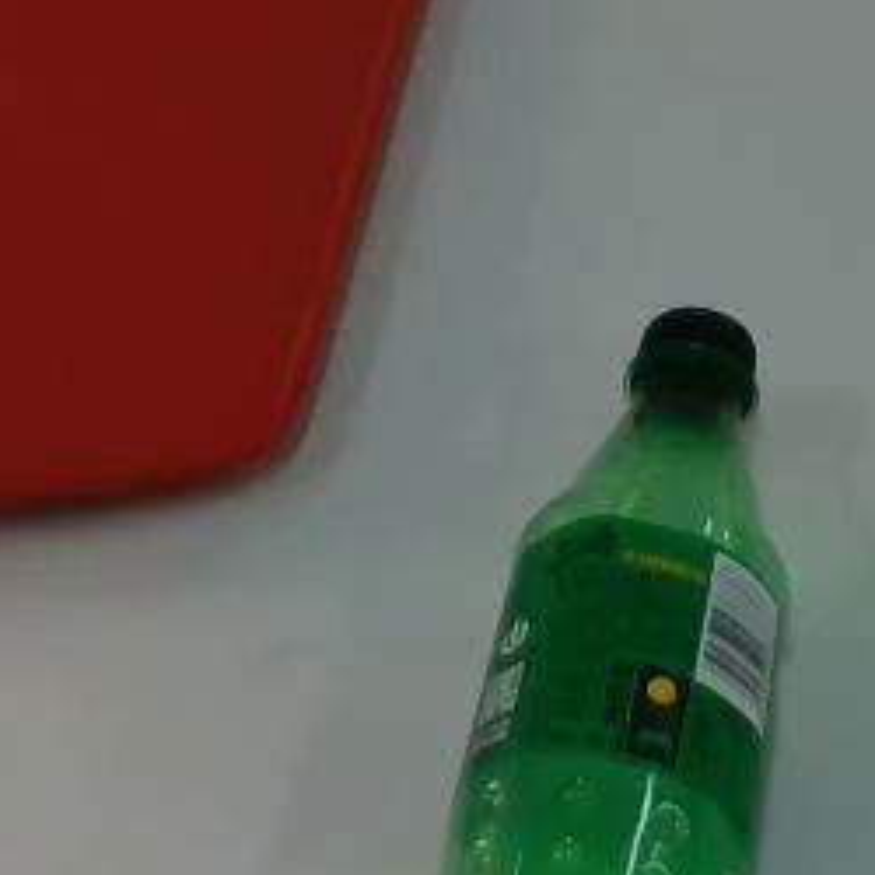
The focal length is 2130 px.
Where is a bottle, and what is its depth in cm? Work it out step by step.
Position in the image: (614, 775)
Opposite edges: (463, 768), (755, 845)
Size in pixels = √((755 − 463)² + (845 − 768)²) = 302 px
Actual size ≈ 5.9 cm
Depth = focal length × actual size ÷ size in pixels = 2130 × 5.9 ÷ 302 = 41.6 cm
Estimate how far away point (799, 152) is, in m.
0.61
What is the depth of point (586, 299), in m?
0.58
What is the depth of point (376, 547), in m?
0.52
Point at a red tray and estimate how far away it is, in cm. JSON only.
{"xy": [5, 43], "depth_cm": 66.4}
